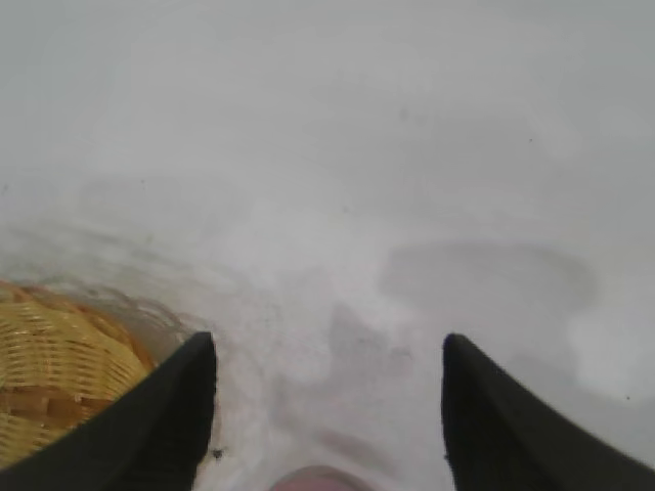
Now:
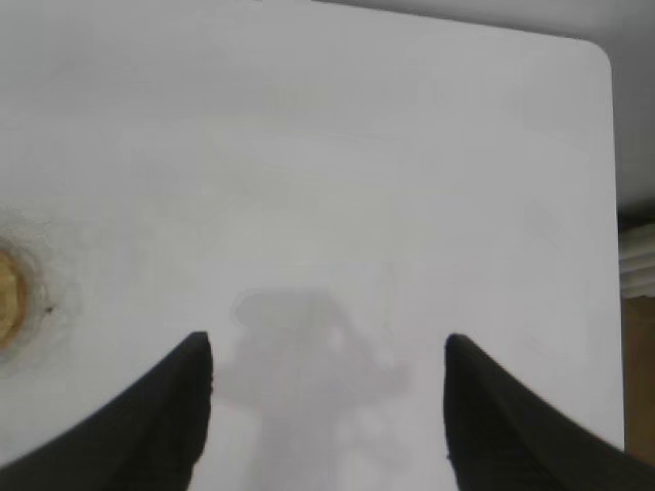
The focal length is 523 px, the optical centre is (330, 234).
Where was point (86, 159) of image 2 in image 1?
[299, 219]
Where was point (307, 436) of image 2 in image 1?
out of view
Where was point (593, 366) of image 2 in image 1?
out of view
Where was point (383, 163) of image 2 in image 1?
out of view
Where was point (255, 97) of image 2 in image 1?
[617, 126]
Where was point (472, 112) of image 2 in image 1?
out of view
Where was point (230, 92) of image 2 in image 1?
[565, 114]
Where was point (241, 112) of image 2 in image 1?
[582, 154]
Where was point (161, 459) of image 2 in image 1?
on the gripper
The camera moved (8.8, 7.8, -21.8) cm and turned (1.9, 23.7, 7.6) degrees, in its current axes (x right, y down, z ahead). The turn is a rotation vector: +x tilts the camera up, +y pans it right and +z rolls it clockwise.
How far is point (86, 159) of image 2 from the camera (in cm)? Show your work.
Same point in image 1: (299, 219)
Lens distortion: small
Without the rotation = (299, 219) rotated by (-1.9, -23.7, -7.6) degrees = (62, 256)
Disparity in y = 256 − 159 = 97 px
Pixels from centre = 256 − 234 = 22 px
Depth = (focal length × move down − pixels from centre × move ahead) / disparity = (523 × 7.8 − 22 × (-21.8)) / 97 = (4079.4 − (-479.6)) / 97 = 4559 / 97 = 47.0 cm
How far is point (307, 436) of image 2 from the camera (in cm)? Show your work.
Same point in image 1: out of view, so can't triangulate
Estimated depth ≈ 44.2 cm
